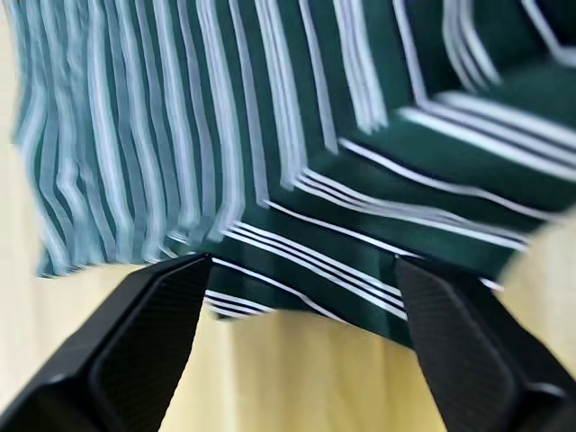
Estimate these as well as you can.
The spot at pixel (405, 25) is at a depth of 9.9 centimetres.
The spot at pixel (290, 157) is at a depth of 11.5 centimetres.
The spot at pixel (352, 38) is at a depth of 10.9 centimetres.
